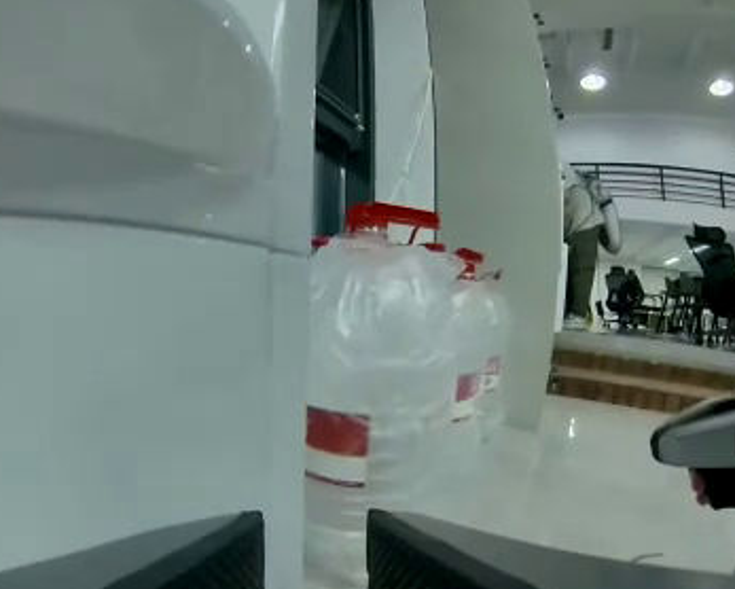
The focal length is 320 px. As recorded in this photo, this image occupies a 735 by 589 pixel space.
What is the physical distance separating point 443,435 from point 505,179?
958 mm

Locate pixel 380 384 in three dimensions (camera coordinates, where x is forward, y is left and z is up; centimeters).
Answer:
(35.9, -1.6, -10.3)

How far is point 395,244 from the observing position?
0.414m

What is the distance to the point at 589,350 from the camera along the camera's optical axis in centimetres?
165.8

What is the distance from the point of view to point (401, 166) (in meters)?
1.246

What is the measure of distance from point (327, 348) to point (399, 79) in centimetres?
132.2

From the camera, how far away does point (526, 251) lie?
1.031 metres

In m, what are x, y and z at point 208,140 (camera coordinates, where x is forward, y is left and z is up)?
(0.086, 0.045, 0.048)

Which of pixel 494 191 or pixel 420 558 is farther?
pixel 494 191

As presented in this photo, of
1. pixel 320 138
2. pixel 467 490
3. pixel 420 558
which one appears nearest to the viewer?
pixel 420 558

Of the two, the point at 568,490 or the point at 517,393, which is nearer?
the point at 568,490

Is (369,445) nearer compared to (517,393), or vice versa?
(369,445)

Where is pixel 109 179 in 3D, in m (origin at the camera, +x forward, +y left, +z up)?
(0.064, 0.062, 0.032)

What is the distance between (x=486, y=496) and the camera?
0.583m

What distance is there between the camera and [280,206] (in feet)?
0.421

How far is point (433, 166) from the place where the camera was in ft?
3.913

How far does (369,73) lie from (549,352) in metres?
1.300

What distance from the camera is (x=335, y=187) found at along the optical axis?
134.6 centimetres

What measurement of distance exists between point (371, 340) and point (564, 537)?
52.6 cm

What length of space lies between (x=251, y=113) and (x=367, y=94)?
1.434 meters

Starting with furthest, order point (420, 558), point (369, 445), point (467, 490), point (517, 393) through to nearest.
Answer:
point (517, 393) → point (467, 490) → point (369, 445) → point (420, 558)

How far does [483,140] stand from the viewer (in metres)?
1.107

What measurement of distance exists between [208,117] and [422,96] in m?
1.368
